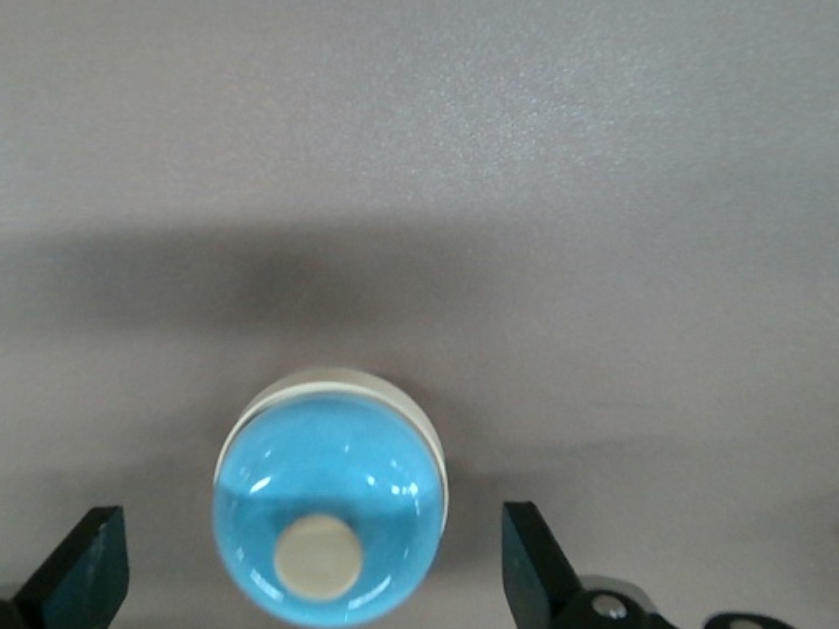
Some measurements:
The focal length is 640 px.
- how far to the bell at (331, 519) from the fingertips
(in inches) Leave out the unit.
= 1.1
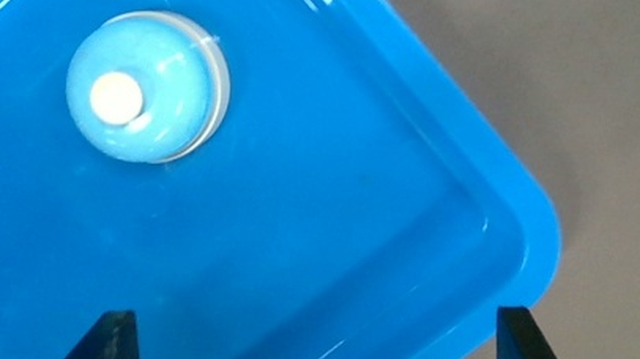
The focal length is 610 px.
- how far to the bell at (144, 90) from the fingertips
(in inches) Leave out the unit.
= 4.5
